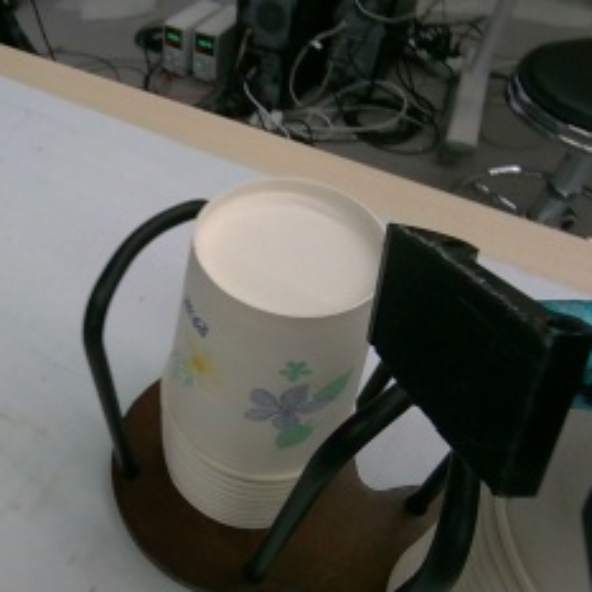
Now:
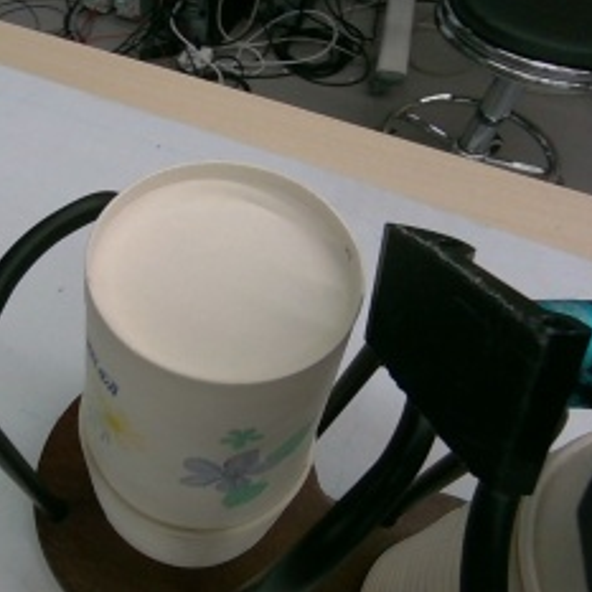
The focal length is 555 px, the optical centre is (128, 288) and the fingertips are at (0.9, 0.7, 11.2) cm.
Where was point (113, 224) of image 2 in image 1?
[212, 215]
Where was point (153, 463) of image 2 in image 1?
[225, 400]
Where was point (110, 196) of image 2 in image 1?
[203, 202]
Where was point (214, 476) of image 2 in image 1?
[272, 410]
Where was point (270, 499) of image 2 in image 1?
[314, 449]
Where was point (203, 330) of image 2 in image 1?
[273, 288]
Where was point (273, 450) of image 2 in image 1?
[319, 389]
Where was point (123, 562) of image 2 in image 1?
[184, 517]
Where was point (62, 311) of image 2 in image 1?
[142, 316]
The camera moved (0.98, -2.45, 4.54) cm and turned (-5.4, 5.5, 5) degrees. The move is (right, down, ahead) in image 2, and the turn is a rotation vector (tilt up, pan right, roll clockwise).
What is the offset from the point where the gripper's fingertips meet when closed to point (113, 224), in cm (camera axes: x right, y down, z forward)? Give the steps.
In image 1: (212, 215)
Lens distortion: small
Corrected for the turn = (212, 215) rotated by (5.4, -5.5, -5) degrees = (150, 157)
Parallax in y = 157 − 224 = -67 px
Pixels from centre = 157 − 288 = -131 px
Depth = (focal length × move down − pixels from centre × move ahead) ÷ parallax = (555 × (-2.45) − (-131) × 4.54) ÷ (-67) = (-1359.75 − (-594.74)) ÷ (-67) = -765.01 ÷ (-67) = 11.4 cm
Right of the camera = (x − centre x) × depth ÷ focal length = (113 − 128) × 11.4 ÷ 555 = -0.3 cm
Down from the camera = (y − centre y) × depth ÷ focal length = (224 − 288) × 11.4 ÷ 555 = -1.3 cm
Offset = (right, down, depth) − fingertips = (-0.3, -1.3, 11.4) − (0.9, 0.7, 11.2) = (-1.2, -2.0, 0.2) cm
Between the fingers? no
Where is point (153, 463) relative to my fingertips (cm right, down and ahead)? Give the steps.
In image 1: (225, 400)
Lens distortion: small
Corrected for the turn = (225, 400) rotated by (5.4, -5.5, -5) degrees = (177, 339)
Parallax in y = 339 − 463 = -124 px
Pixels from centre = 339 − 288 = 51 px
Depth = (focal length × move down − pixels from centre × move ahead) ÷ parallax = (555 × (-2.45) − 51 × 4.54) ÷ (-124) = (-1359.75 − 231.54) ÷ (-124) = -1591.29 ÷ (-124) = 12.8 cm
Right of the camera = (x − centre x) × depth ÷ focal length = (153 − 128) × 12.8 ÷ 555 = 0.6 cm
Down from the camera = (y − centre y) × depth ÷ focal length = (463 − 288) × 12.8 ÷ 555 = 4.0 cm
Offset = (right, down, depth) − fingertips = (0.6, 4.0, 12.8) − (0.9, 0.7, 11.2) = (-0.3, 3.3, 1.6) cm
Between the fingers? no
